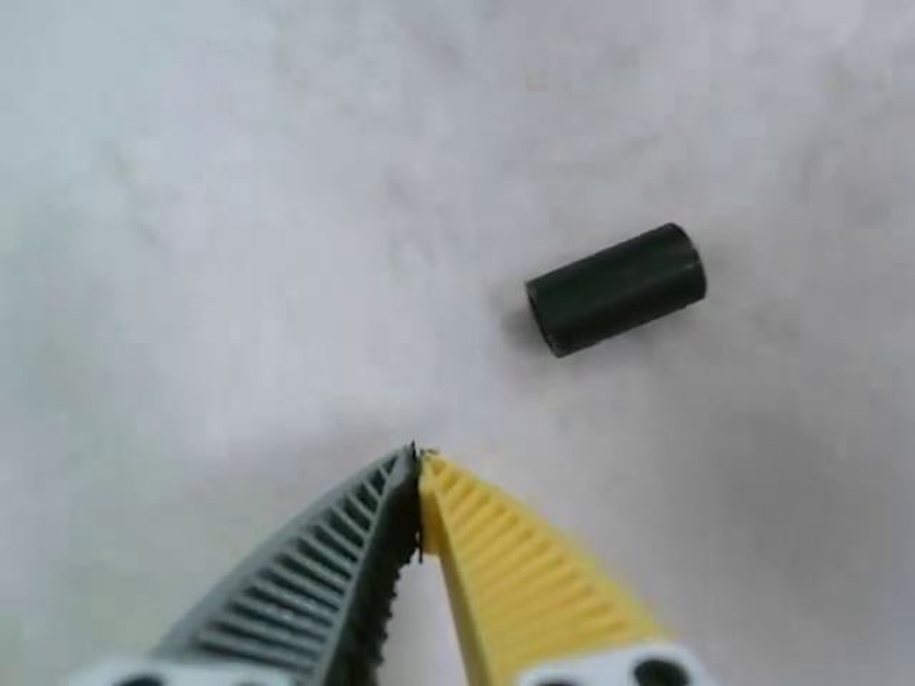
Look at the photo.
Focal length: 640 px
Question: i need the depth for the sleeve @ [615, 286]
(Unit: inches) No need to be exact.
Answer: Approximately 5 in.

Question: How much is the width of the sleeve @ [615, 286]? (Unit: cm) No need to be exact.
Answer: Approximately 2 cm.

